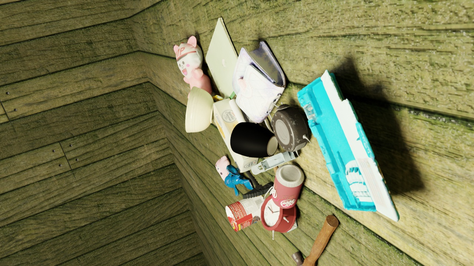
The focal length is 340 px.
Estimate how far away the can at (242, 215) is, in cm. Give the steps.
Edge pixels: (226, 215), (264, 199)
Real size ≈ 13.2 cm
Size in pixels = sqrt((264 - 226)^2 + (215 - 199)^2) = 41 px
Distance from the camera = focal length * real size / size in pixels = 340 * 13.2 / 41 = 109.5 cm
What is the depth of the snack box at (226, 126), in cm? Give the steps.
Edge pixels: (215, 102), (250, 169)
Real size ≈ 23.2 cm
Size in pixels = sqrt((250 - 215)^2 + (169 - 102)^2) = 76 px
Distance from the camera = focal length * real size / size in pixels = 340 * 23.2 / 76 = 103.8 cm
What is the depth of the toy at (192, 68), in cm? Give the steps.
Edge pixels: (192, 35), (209, 93)
Real size ≈ 20.9 cm
Size in pixels = sqrt((209 - 192)^2 + (93 - 35)^2) = 60 px
Distance from the camera = focal length * real size / size in pixels = 340 * 20.9 / 60 = 118.4 cm
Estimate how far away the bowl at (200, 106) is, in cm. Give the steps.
Edge pixels: (201, 88), (196, 132)
Real size ≈ 14.1 cm
Size in pixels = sqrt((201 - 196)^2 + (132 - 88)^2) = 44 px
Distance from the camera = focal length * real size / size in pixels = 340 * 14.1 / 44 = 109.0 cm
